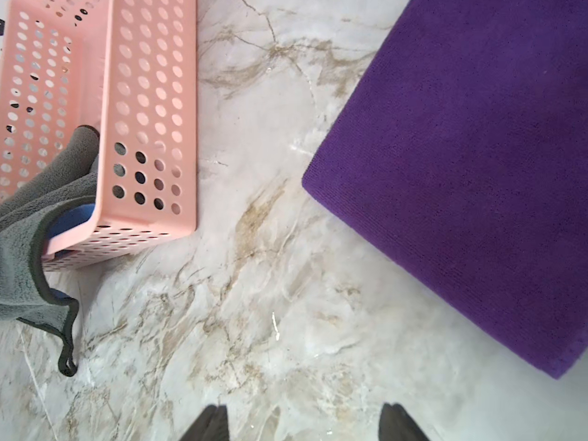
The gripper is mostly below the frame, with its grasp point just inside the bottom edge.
Would you say the end effector should go up or down, in its camera view, to point directly at the pink basket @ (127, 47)?
Up

distance gripper fingertips→the fabric @ (545, 126)?
15.0 centimeters

Looking at the image, is the pink basket situated on the gripper's left or right?
Left

Tell me how much farther the gripper must advance to line up with the pink basket.
20.2 centimeters

